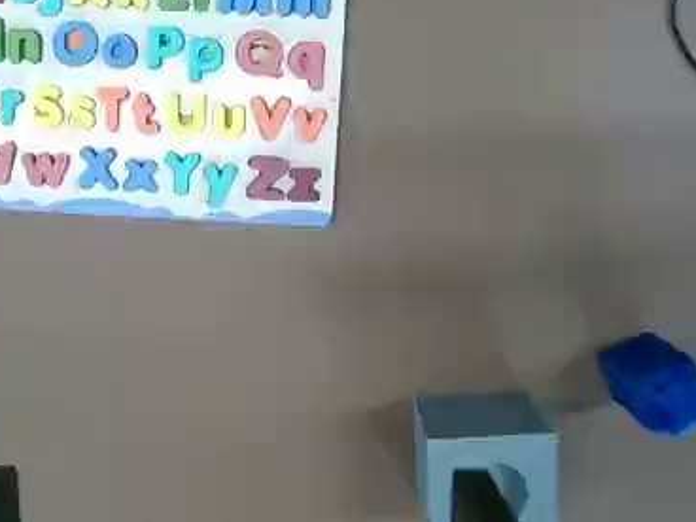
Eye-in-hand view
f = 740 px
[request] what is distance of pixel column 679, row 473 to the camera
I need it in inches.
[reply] 24.7 inches
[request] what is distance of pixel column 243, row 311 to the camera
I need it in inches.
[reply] 22.7 inches
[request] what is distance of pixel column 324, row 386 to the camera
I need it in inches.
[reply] 23.4 inches
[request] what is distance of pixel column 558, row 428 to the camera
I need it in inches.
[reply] 24.2 inches
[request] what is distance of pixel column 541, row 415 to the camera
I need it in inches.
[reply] 24.0 inches
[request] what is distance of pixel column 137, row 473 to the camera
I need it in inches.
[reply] 23.6 inches
